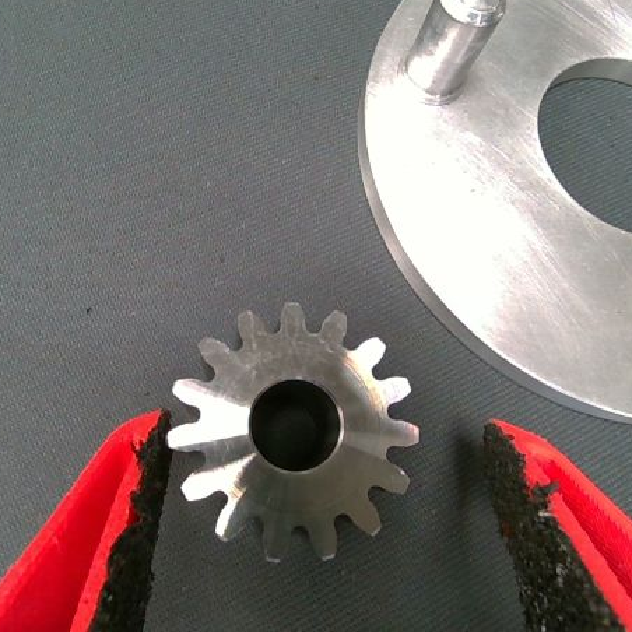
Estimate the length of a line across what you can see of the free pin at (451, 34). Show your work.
Physical span ≈ 1.4 cm
Edge pixels: (426, 19), (480, 51)
Span in the image = sqrt((480 - 426)^2 + (51 - 19)^2) = 63 px
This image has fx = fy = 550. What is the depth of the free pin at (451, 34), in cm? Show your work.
Distance from the camera = focal length * physical span / span in the image = 550 * 1.4 / 63 = 12.2 cm
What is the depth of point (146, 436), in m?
0.092
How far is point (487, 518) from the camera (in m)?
0.110
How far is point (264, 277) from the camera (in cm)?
12.2
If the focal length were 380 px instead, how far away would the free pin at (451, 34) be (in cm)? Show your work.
Distance from the camera = focal length * physical span / span in the image = 380 * 1.4 / 63 = 8.4 cm
